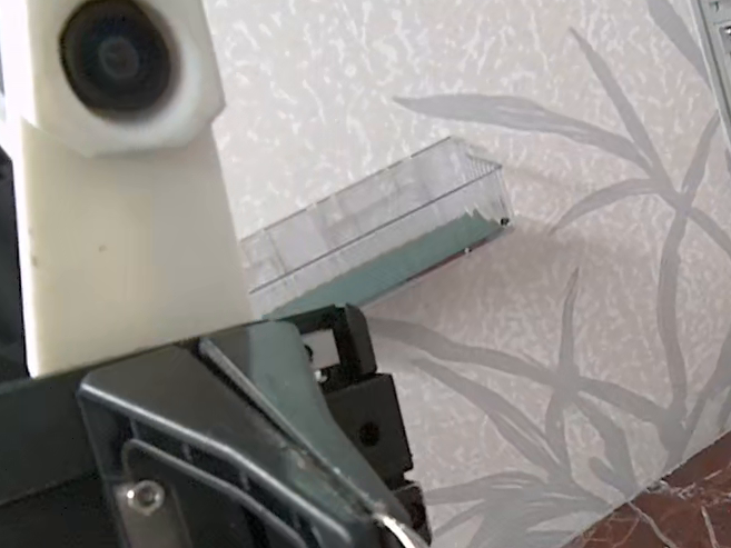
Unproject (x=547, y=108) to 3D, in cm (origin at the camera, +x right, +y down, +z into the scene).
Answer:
(18.6, -15.2, 76.4)

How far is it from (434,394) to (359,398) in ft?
1.958

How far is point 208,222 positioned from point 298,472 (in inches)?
3.26

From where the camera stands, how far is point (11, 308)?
23.3 centimetres

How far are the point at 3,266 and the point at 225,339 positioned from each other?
9.4cm

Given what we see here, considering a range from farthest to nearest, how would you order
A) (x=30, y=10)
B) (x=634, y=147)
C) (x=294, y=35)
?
(x=634, y=147)
(x=294, y=35)
(x=30, y=10)

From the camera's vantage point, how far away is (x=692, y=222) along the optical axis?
0.804m

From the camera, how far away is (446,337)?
0.780m

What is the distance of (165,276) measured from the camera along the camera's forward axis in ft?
0.624

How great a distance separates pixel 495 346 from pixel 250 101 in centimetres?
31.8

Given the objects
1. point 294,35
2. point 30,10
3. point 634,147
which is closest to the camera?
point 30,10

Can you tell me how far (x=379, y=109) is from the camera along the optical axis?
0.740m

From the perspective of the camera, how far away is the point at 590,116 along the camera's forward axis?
771 mm

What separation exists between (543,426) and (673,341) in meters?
0.181

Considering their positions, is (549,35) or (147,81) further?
(549,35)

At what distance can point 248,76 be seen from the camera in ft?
2.363

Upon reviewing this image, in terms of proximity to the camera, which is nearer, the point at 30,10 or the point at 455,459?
the point at 30,10

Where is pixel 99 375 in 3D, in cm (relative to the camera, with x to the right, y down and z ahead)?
(-5.1, 2.0, 16.1)

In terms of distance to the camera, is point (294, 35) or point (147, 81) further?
point (294, 35)

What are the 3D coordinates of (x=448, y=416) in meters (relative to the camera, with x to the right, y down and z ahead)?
(0.091, 0.144, 0.791)

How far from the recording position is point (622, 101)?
775 millimetres

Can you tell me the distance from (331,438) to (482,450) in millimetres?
701

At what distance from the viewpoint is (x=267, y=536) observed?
0.532ft
